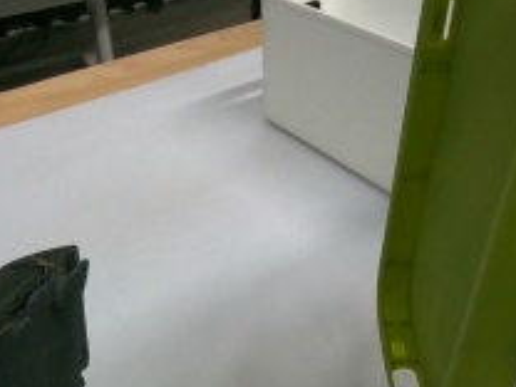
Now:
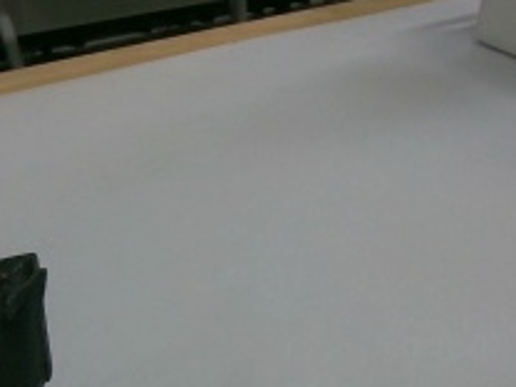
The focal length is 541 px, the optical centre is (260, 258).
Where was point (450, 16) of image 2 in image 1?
[248, 78]
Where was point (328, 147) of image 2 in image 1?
hidden
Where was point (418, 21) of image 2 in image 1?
[208, 88]
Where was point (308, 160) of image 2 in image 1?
out of view
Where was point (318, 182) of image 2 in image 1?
out of view
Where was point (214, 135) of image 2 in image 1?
out of view
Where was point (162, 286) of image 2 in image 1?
out of view
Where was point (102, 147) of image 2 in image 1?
out of view
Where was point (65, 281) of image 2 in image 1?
out of view
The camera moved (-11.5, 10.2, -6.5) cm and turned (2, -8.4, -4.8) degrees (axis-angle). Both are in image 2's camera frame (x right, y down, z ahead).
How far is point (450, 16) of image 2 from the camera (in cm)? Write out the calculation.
Same point in image 1: (248, 78)
Lens distortion: small
With the camera's turn undone = (248, 78) rotated by (-2, 8.4, 4.8) degrees = (342, 100)
Shift in x = 342 − 450 = -108 px
Pixels from centre = 342 − 260 = 82 px
Depth = (focal length × move right − pixels from centre × move ahead) ÷ shift = (541 × (-11.5) − 82 × (-6.5)) ÷ (-108) = (-6221.5 − (-533)) ÷ (-108) = -5688.5 ÷ (-108) = 52.7 cm
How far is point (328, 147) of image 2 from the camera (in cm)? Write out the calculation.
Same point in image 1: hidden, so can't triangulate
Estimated depth ≈ 33.1 cm
